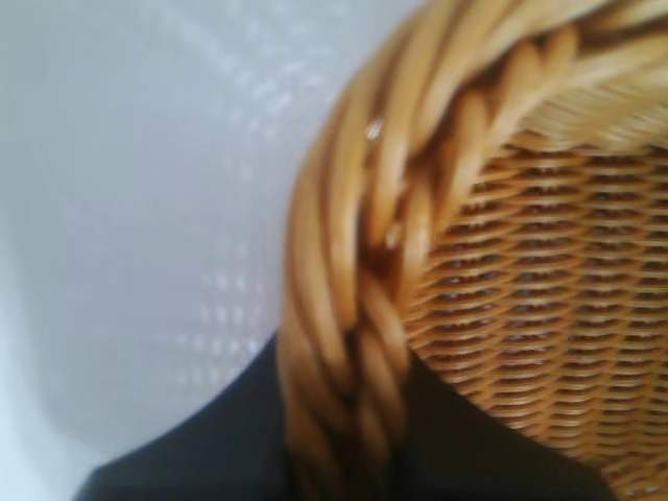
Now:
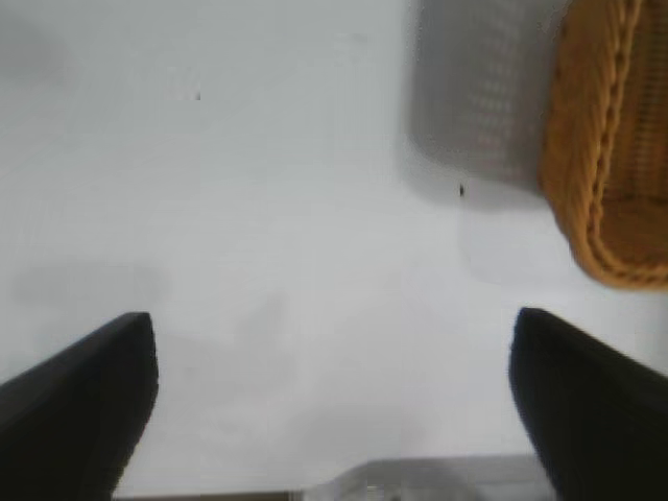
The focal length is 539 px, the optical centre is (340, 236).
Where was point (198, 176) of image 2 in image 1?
out of view
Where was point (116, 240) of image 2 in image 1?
out of view
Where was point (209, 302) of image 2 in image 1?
out of view
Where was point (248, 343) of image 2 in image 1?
out of view
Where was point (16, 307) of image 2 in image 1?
out of view
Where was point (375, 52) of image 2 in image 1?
out of view
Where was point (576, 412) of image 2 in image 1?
on the gripper
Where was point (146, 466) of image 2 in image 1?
out of view
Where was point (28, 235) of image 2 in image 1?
out of view
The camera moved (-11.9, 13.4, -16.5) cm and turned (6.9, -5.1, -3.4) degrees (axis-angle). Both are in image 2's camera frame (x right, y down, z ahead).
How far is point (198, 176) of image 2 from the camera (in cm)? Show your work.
In image 1: out of view, so can't triangulate
Depth by eye: about 31.3 cm
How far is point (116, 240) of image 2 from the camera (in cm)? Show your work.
In image 1: out of view, so can't triangulate
Depth by eye: about 31.5 cm
